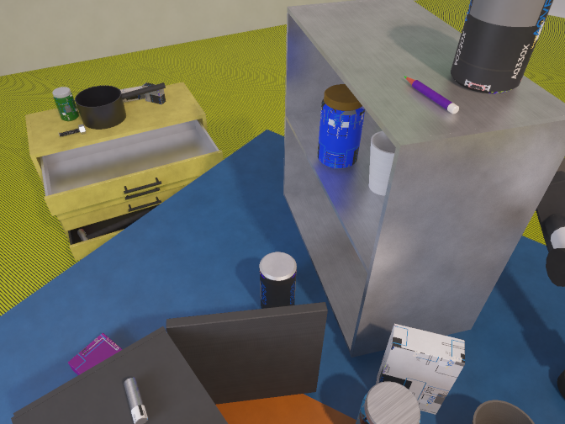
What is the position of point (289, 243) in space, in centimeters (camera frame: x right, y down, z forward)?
(1.6, 7.0, 99.3)

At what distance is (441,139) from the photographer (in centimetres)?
49.8

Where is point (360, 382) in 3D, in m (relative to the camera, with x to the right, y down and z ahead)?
(0.131, 0.288, 0.759)

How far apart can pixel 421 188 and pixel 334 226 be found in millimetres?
485

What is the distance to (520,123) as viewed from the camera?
20.62 inches

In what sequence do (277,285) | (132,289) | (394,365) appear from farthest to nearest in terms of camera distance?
(132,289) → (277,285) → (394,365)

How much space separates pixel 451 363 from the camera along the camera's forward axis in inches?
24.38

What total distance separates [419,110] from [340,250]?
474mm

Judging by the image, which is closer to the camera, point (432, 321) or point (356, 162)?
point (432, 321)

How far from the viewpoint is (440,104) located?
0.548m

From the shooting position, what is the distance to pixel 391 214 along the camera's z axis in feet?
1.838

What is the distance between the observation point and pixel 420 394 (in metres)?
0.693

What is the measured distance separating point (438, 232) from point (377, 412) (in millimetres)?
253

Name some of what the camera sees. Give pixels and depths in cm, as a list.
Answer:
- box (422, 364): 64.1 cm
- pen (433, 95): 55.5 cm
- jar (340, 128): 75.5 cm
- battery (135, 401): 47.6 cm

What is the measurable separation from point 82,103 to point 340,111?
1.320m

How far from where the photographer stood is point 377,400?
605 millimetres

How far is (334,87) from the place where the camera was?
76.5 cm

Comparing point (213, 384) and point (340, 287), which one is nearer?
point (213, 384)
